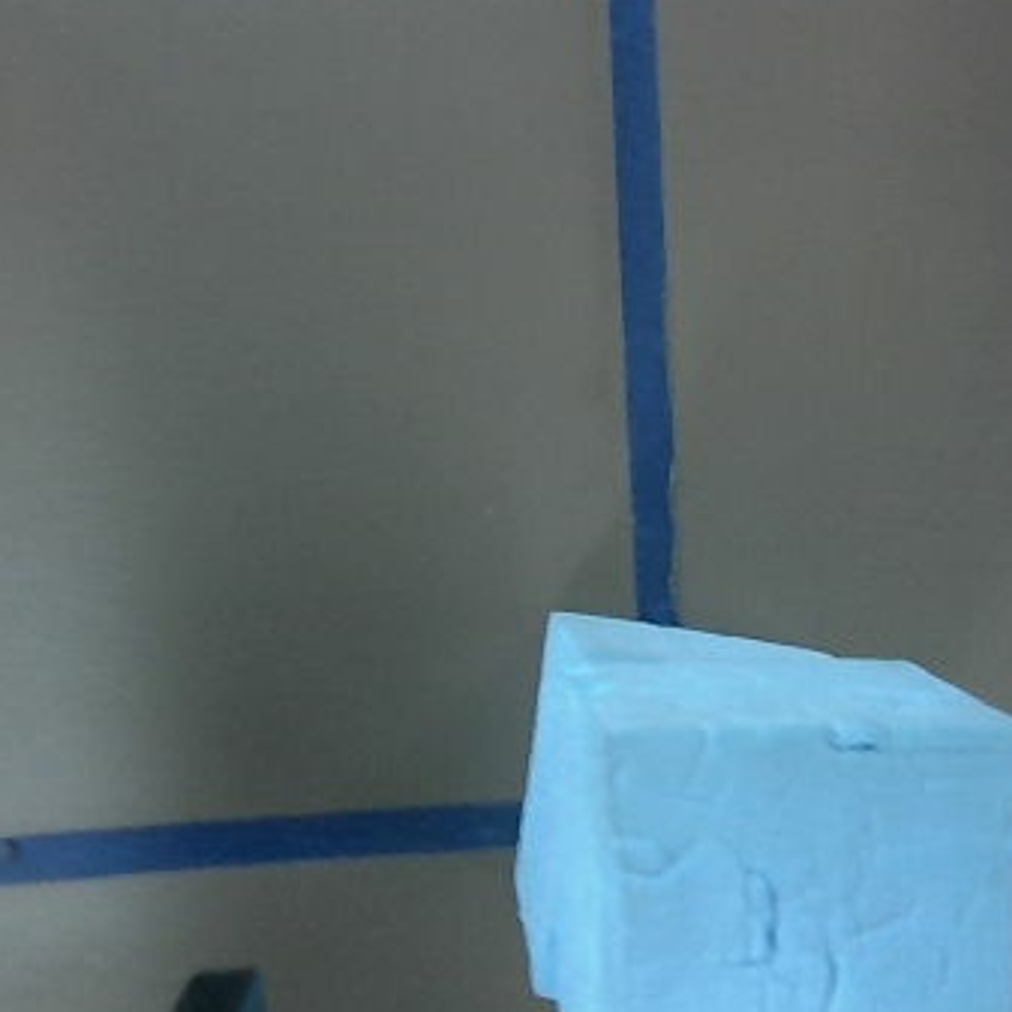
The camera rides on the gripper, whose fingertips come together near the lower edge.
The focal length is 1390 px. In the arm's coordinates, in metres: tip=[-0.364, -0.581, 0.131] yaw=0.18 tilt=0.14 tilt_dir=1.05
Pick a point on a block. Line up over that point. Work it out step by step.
Block: pixel (776, 833)
Where the gripper would land: (650, 925)
Gap right in the picture ≈ 0.017 m
Gap up in the picture ≈ 0.012 m
Picture right, in the arm's axes = (cos(yaw), sin(yaw)) = (cos(0.18), sin(0.18)) = (0.984, 0.179)
Picture up, in the arm's axes = (-sin(yaw), cos(yaw)) = (-0.179, 0.984)
Move = gap right · picture right + gap up · picture up = 0.017 · (0.984, 0.179) + 0.012 · (-0.179, 0.984) = (0.015, 0.015) m
Target = tip + move = (-0.364, -0.581) + (0.015, 0.015) = (-0.349, -0.566) m
Distance to move = √(0.015² + 0.015²) = 0.021 m
Already lined up (within 0.02 m)? 0.021 ≥ 0.02, so no
